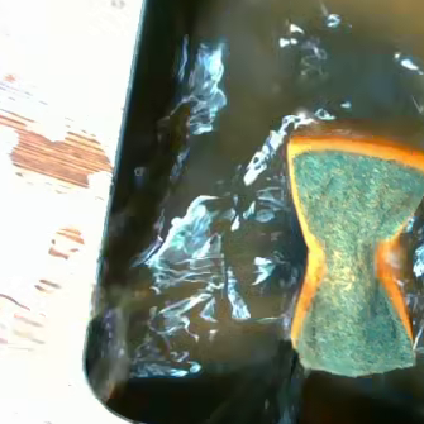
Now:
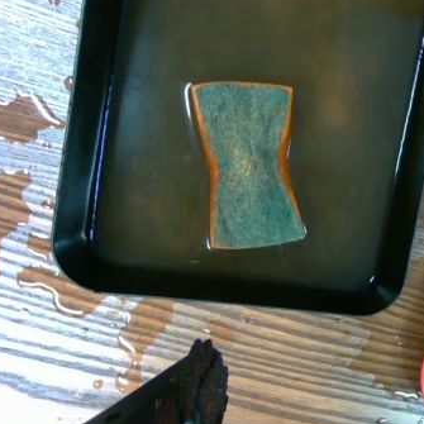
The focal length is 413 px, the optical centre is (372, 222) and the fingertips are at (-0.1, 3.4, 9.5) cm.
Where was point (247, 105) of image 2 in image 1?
[363, 188]
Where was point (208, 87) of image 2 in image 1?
[310, 159]
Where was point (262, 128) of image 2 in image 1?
[378, 221]
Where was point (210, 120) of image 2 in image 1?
[308, 205]
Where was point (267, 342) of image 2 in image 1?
out of view
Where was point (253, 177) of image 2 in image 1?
[356, 291]
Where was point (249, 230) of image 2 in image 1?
[341, 355]
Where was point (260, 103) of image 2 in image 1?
[382, 188]
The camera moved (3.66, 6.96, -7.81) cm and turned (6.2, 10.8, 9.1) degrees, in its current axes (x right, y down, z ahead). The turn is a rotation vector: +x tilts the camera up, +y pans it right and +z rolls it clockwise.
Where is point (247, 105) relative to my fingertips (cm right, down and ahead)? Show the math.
Same point in image 1: (363, 188)
Lens distortion: small
Corrected for the turn = (363, 188) rotated by (-6.2, -10.8, -9.1) degrees = (282, 241)
Shift in y = 241 - 105 = 136 px
Pixels from centre = 241 - 222 = 19 px
Depth = (focal length × move down - pixels from centre × move ahead) / shift = (413 × 6.96 - 19 × (-7.81)) / 136 = (2874.48 - (-148.39)) / 136 = 3022.87 / 136 = 22.2 cm
Right of the camera = (x - centre x) × depth / focal length = (247 - 372) × 22.2 / 413 = -6.7 cm
Down from the camera = (y - centre y) × depth / focal length = (105 - 222) × 22.2 / 413 = -6.3 cm
From the fingertips = (right, down, depth) - fingertips = (-6.7, -6.3, 22.2) - (-0.1, 3.4, 9.5) = (-6.6, -9.7, 12.7) cm
If I closed now, would that point be between the fingertips? no
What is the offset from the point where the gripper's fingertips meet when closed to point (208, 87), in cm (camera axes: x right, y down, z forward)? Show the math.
Same point in image 1: (310, 159)
Lens distortion: small
Corrected for the turn = (310, 159) rotated by (-6.2, -10.8, -9.1) degrees = (222, 219)
Shift in y = 219 - 87 = 132 px
Pixels from centre = 219 - 222 = -3 px
Depth = (focal length × move down - pixels from centre × move ahead) / shift = (413 × 6.96 - (-3) × (-7.81)) / 132 = (2874.48 - 23.43) / 132 = 2851.05 / 132 = 21.6 cm
Right of the camera = (x - centre x) × depth / focal length = (208 - 372) × 21.6 / 413 = -8.6 cm
Down from the camera = (y - centre y) × depth / focal length = (87 - 222) × 21.6 / 413 = -7.1 cm
From the fingertips = (right, down, depth) - fingertips = (-8.6, -7.1, 21.6) - (-0.1, 3.4, 9.5) = (-8.5, -10.5, 12.1) cm
If I closed now, would that point be between the fingertips? no
